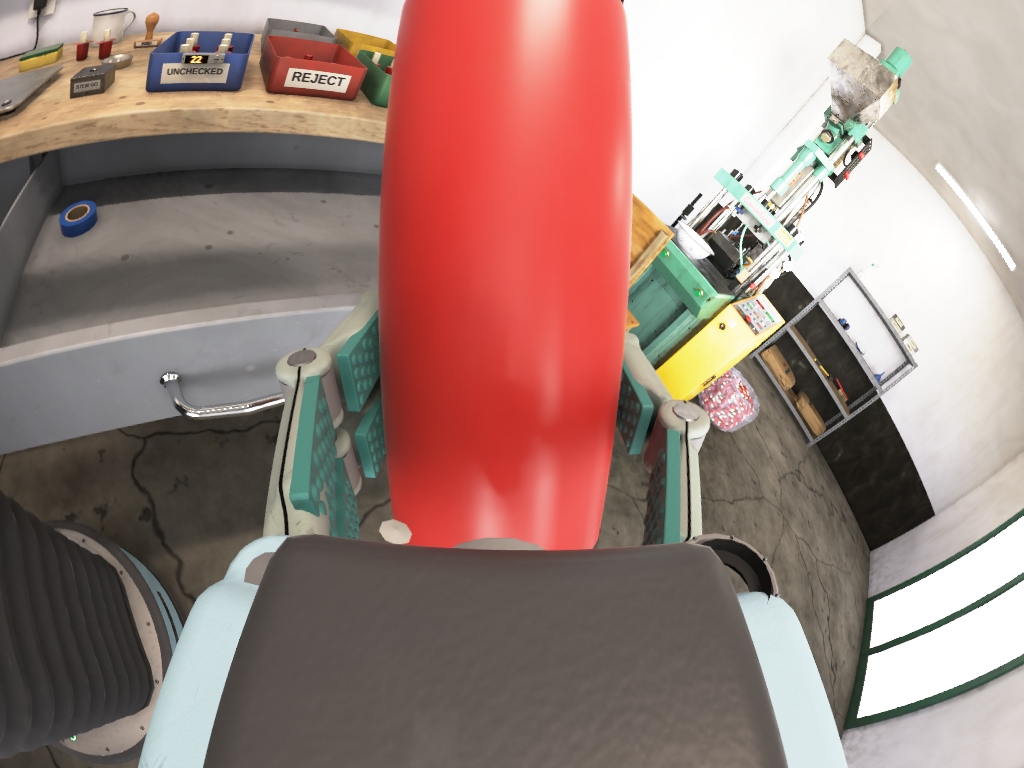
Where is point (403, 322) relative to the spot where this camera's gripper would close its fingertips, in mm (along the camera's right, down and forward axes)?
(-22, -9, -40)

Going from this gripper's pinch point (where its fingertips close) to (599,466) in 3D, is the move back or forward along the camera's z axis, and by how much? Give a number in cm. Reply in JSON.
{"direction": "back", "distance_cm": 2.4}

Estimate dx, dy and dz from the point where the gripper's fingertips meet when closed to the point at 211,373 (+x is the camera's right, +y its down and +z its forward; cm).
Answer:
(-24.7, -0.3, 13.1)

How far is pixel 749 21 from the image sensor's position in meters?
1.073

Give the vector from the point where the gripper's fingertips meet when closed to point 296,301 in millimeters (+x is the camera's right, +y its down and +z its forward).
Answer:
(-168, -60, 146)

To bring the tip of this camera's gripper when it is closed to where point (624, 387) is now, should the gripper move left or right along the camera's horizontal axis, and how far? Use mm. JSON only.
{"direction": "right", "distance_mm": 38}

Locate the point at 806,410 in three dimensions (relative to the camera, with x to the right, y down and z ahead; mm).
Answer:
(3082, 277, 3334)

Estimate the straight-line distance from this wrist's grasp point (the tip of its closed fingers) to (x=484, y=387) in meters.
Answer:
0.044

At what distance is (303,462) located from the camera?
0.198ft

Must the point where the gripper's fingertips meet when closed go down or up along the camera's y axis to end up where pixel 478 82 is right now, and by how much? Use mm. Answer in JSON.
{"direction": "up", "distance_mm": 62}

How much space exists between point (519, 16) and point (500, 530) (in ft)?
0.426

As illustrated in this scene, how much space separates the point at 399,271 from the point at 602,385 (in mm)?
58

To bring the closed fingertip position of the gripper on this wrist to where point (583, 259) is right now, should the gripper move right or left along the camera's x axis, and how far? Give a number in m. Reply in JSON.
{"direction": "right", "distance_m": 0.020}

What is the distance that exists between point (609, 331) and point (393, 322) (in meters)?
0.054

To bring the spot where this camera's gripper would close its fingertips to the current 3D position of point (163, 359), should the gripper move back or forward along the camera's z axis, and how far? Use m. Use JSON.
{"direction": "forward", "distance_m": 0.086}

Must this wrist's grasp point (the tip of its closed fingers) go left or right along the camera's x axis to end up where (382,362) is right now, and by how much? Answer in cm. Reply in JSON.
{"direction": "left", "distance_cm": 3.2}

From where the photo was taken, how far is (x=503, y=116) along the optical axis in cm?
7.2

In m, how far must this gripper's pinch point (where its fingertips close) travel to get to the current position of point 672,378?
1.970

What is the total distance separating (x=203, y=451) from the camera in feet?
2.795

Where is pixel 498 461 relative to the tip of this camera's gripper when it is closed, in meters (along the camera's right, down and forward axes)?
(0.001, 0.024, -0.039)
